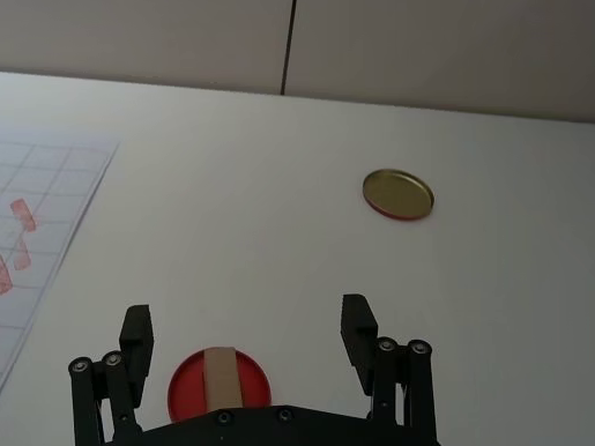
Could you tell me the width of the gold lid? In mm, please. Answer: About 62 mm
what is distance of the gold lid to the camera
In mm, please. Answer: About 407 mm
